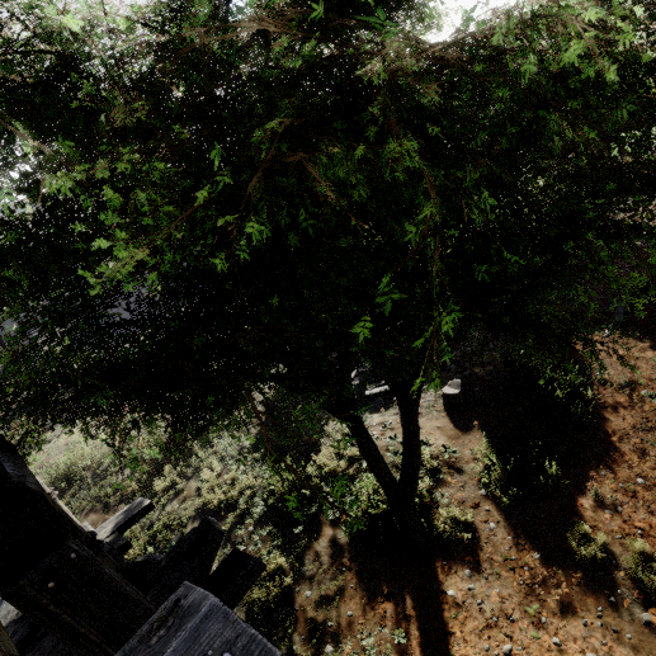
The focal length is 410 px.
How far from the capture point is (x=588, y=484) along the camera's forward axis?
6.77 meters

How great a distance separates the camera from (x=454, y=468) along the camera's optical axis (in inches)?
310

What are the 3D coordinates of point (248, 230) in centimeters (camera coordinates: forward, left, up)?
(166, 32, 39)

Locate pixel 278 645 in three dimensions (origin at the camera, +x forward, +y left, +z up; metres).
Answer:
(6.39, 0.76, -4.99)

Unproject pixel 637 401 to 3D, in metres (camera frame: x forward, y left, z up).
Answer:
(7.70, -6.10, -1.45)

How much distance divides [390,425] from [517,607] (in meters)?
4.40

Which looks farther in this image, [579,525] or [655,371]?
[655,371]

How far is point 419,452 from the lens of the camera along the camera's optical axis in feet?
20.1

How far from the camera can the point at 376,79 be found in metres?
1.44

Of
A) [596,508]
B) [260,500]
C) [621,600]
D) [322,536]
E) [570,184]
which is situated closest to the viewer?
[570,184]

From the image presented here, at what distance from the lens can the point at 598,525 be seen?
6.21 meters

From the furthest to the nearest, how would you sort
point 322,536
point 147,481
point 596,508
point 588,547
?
point 147,481 → point 322,536 → point 596,508 → point 588,547

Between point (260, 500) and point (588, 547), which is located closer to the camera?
point (588, 547)

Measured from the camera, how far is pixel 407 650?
577cm

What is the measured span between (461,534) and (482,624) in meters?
1.29

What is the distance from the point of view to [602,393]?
822 cm

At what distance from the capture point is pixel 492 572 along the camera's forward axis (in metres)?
6.18

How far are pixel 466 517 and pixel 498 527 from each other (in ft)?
1.72

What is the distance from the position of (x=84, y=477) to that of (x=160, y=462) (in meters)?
2.96

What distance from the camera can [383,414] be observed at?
10.2 meters

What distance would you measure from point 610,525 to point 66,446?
607 inches

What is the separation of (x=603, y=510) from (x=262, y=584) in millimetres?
5894

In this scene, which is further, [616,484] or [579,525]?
[616,484]
